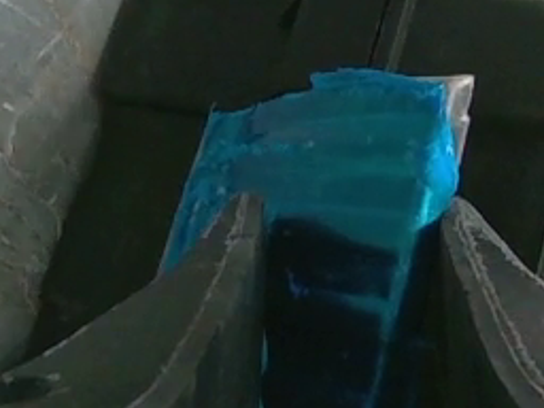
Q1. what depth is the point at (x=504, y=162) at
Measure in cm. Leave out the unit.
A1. 16.0

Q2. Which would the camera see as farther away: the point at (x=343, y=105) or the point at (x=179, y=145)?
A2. point at (x=179, y=145)

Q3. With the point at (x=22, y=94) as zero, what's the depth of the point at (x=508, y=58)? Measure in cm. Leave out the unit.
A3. -8.2

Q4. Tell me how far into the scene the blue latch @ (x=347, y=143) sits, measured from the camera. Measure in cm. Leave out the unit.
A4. 14.4

